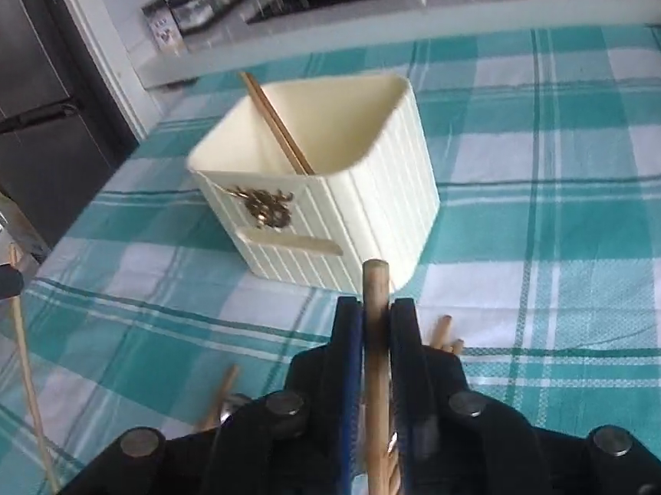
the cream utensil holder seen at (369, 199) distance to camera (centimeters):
30.5
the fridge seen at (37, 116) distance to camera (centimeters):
102.1
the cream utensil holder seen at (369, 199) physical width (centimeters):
18.1
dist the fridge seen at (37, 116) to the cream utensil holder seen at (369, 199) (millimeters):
1162
